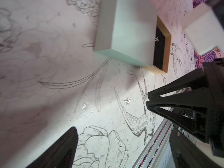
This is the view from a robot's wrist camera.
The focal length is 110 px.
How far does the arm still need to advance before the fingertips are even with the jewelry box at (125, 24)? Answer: 8.0 cm
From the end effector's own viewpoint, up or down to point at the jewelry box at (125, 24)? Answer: up
